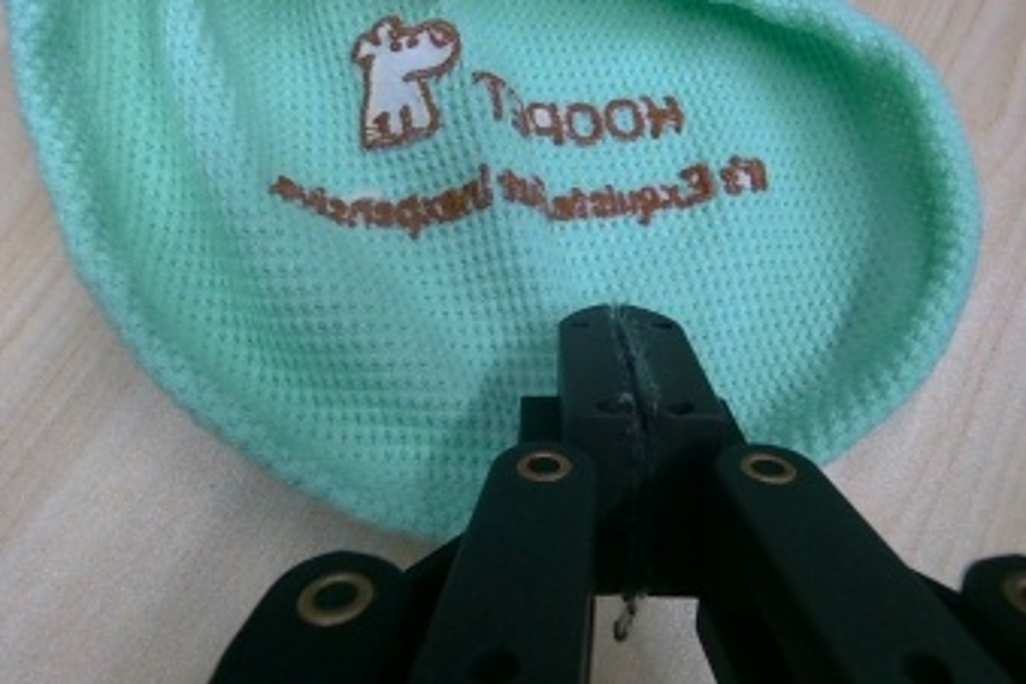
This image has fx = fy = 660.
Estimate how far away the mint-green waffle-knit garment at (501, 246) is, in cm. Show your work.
True size ≈ 15.1 cm
Opposite edges: (71, 246), (976, 246)
Apparent size = 976 − 71 = 905 px
Depth = focal length × true size / apparent size = 660 × 15.1 / 905 = 11.0 cm
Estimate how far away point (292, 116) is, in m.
0.098
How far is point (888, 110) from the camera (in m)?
0.117
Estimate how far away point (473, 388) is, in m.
0.092
